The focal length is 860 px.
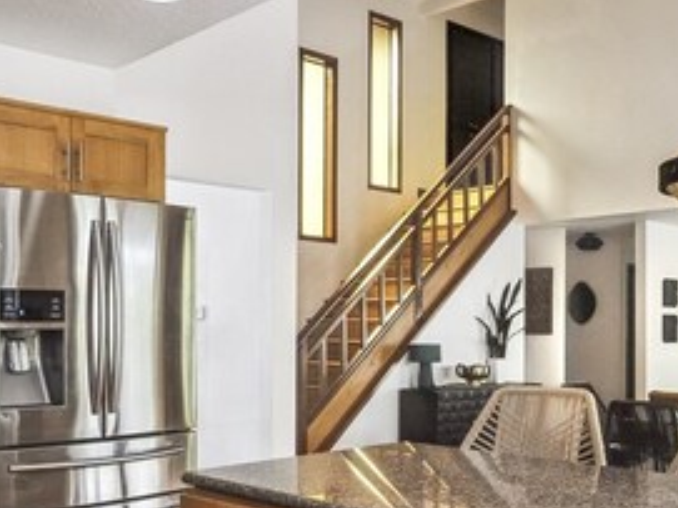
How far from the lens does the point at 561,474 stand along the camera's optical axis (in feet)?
7.41

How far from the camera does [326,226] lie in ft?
26.8

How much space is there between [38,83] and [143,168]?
66 centimetres

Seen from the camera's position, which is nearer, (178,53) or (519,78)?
(178,53)

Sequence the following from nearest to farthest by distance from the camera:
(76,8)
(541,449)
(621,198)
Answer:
(541,449) < (76,8) < (621,198)

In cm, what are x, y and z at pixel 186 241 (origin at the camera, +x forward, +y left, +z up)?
(359, 65, 5)

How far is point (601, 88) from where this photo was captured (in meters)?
7.99

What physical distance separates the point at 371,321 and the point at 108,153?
4451mm

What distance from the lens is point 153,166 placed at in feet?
12.3

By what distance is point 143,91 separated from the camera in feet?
13.8

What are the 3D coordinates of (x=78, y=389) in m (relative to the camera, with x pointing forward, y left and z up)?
(3.18, 1.00, -0.52)

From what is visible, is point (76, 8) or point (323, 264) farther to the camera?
point (323, 264)

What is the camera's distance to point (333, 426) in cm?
635

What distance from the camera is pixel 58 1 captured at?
319 cm

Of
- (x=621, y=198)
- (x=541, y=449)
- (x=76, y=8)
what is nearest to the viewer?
(x=541, y=449)

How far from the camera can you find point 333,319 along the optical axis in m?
6.87

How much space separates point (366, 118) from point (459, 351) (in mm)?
2545

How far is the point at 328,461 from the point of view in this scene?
2.39m

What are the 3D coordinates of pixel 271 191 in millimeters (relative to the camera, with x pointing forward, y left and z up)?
(4703, 377, 331)

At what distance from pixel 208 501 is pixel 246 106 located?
2.89 metres

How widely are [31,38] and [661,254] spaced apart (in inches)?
270

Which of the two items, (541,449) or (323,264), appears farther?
(323,264)

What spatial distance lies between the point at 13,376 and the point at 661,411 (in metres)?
3.78
